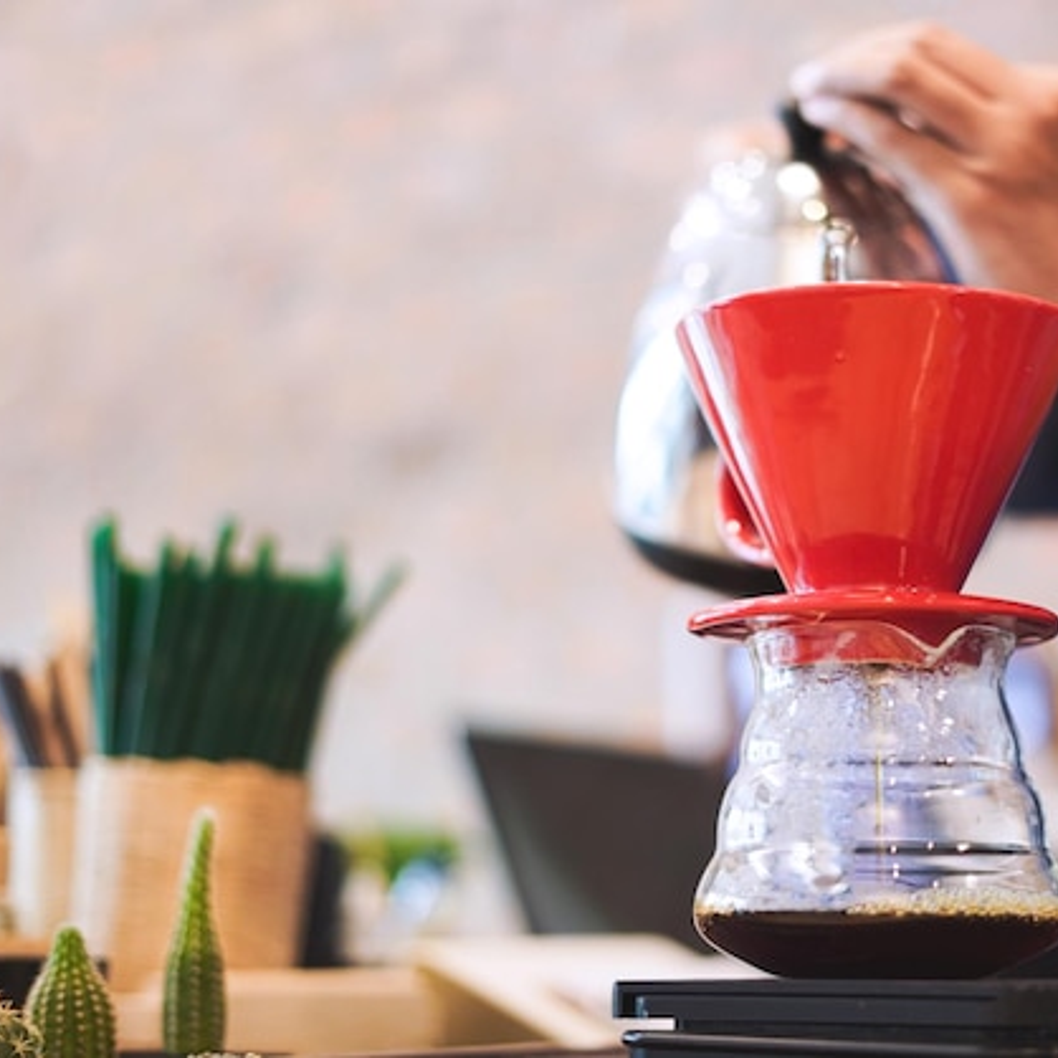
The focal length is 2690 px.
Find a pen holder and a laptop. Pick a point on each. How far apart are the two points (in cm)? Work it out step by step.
Pen holder: at (158, 846), depth ≈ 106.9 cm
Laptop: at (598, 831), depth ≈ 149.8 cm
Difference across the image ≈ 16.2 cm
Depth difference = 149.8 − 106.9 = 42.9 cm
Total distance = √(difference across the image² + depth difference²) = √(16.2² + 42.9²) = 45.9 cm
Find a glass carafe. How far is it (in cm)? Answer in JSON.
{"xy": [882, 811], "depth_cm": 78.9}
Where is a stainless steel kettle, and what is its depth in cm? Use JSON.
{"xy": [720, 264], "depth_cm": 107.6}
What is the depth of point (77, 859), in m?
1.09
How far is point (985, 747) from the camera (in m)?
0.81
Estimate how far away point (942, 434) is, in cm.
80.8
